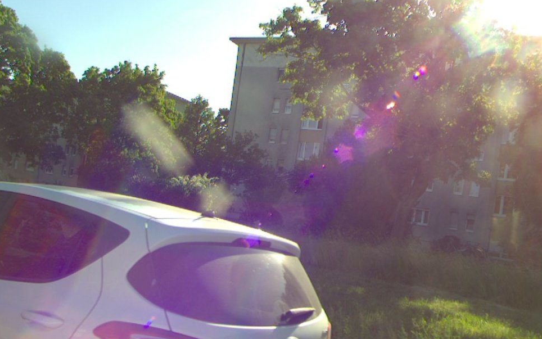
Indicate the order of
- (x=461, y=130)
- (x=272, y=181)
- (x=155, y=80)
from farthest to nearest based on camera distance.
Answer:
(x=155, y=80), (x=272, y=181), (x=461, y=130)

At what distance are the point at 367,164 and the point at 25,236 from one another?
101ft

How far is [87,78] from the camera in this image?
56.8 meters

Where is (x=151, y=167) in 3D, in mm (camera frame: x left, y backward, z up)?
(12418, -58245, 130)

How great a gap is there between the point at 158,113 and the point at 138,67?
15.5 ft

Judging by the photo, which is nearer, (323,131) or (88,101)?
(323,131)

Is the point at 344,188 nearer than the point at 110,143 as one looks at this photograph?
Yes

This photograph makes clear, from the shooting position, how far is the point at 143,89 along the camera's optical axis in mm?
54665

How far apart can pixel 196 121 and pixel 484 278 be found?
59.7m

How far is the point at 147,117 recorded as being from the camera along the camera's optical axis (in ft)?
179

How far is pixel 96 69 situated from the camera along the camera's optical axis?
58293 mm

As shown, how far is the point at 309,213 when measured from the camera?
31.6m

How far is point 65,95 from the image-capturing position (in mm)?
53183

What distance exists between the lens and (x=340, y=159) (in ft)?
107

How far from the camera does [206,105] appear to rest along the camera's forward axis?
7135cm

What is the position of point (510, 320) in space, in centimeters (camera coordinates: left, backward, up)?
(-433, -979, -263)

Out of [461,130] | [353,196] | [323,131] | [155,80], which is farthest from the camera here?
[155,80]

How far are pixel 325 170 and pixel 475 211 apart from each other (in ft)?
52.6

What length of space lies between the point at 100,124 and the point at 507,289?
46077 millimetres

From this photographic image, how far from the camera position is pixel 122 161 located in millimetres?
53113

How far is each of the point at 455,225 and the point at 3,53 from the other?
4081cm

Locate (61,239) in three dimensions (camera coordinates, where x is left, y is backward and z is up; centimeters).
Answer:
(97, -259, -32)
